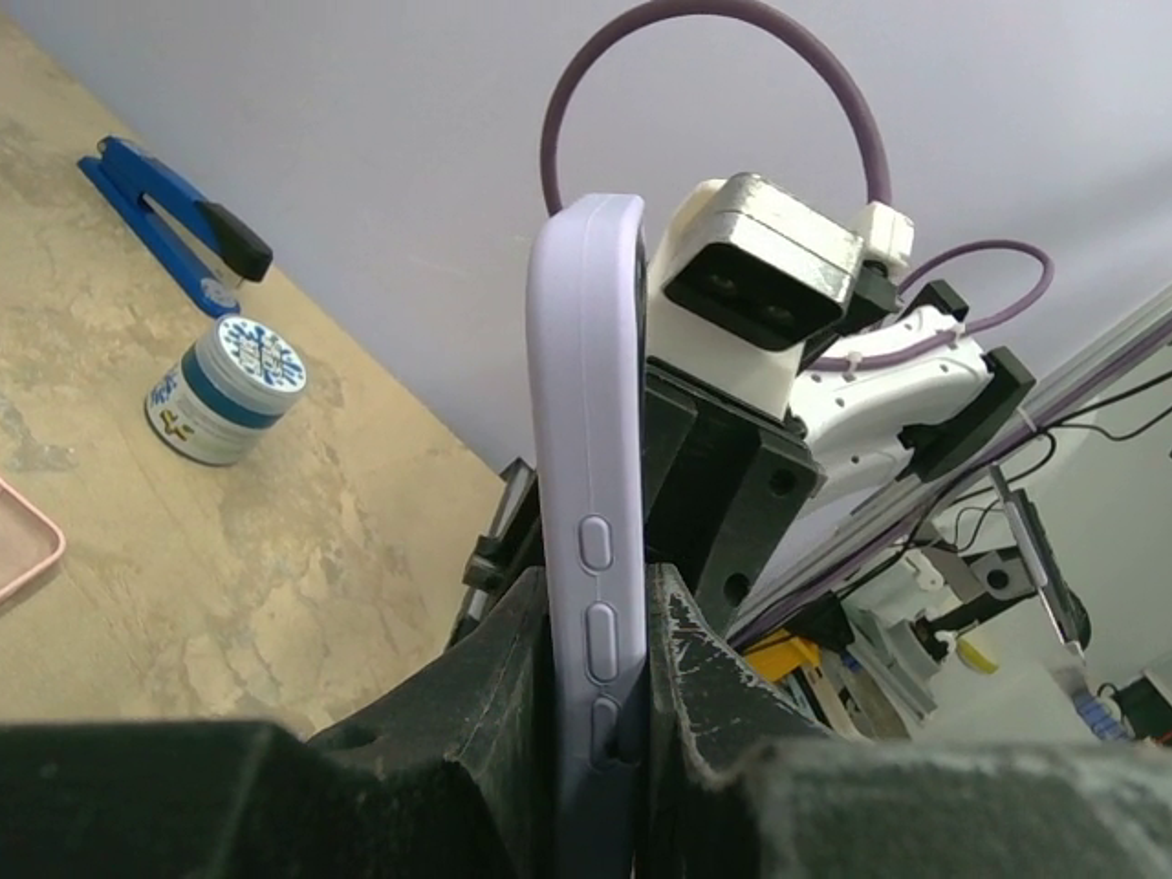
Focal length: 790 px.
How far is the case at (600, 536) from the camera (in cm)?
9.7
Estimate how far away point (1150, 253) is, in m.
0.728
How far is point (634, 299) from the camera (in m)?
0.087
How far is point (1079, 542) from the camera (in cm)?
278.7
